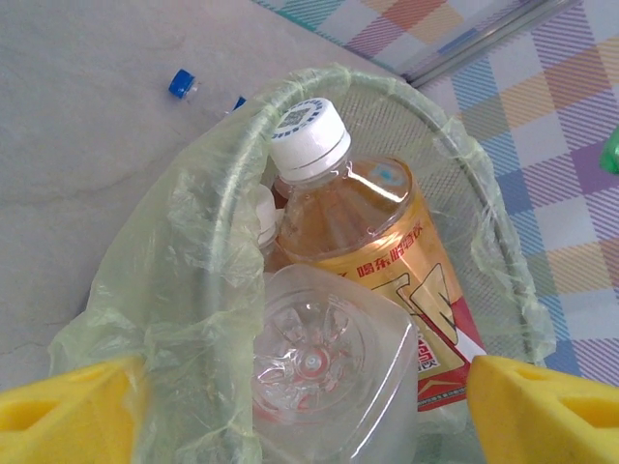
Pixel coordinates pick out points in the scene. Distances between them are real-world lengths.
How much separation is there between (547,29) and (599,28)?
85 mm

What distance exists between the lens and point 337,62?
2.345ft

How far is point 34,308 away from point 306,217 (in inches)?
10.93

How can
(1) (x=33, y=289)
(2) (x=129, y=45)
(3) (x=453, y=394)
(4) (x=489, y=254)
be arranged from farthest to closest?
1. (2) (x=129, y=45)
2. (1) (x=33, y=289)
3. (4) (x=489, y=254)
4. (3) (x=453, y=394)

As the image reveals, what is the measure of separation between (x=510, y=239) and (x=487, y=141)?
0.65 m

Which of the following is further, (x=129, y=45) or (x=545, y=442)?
(x=129, y=45)

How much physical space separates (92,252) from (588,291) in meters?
0.81

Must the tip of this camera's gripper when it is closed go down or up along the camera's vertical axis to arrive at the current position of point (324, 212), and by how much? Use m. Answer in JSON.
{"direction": "up", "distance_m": 0.043}

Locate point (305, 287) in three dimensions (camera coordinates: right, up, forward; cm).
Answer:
(0.0, -2.1, 14.5)

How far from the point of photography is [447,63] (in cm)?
86.7

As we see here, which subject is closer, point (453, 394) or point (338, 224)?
point (338, 224)

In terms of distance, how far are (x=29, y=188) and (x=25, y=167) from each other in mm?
19

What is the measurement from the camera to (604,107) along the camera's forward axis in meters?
0.69

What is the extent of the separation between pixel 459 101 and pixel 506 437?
3.051ft

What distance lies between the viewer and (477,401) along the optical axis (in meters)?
0.09

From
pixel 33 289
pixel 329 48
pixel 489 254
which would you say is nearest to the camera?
pixel 489 254

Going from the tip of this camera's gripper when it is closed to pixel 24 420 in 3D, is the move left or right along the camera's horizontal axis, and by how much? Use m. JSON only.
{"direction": "left", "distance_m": 0.053}

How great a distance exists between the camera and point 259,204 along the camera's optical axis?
0.16 metres

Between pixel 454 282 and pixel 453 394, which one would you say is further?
pixel 453 394

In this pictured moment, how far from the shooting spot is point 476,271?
11.49 inches

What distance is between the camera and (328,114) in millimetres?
136

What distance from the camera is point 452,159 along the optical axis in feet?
0.85

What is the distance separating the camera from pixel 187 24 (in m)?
0.49

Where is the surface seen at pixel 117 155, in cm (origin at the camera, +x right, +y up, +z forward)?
(-19.0, 8.0, 38.6)

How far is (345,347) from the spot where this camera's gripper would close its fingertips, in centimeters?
4.2

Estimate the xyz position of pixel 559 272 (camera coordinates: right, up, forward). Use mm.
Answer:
(498, -76, 733)

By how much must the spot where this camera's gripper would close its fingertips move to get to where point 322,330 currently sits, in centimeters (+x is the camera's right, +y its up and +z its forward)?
(0.6, 0.0, 4.4)
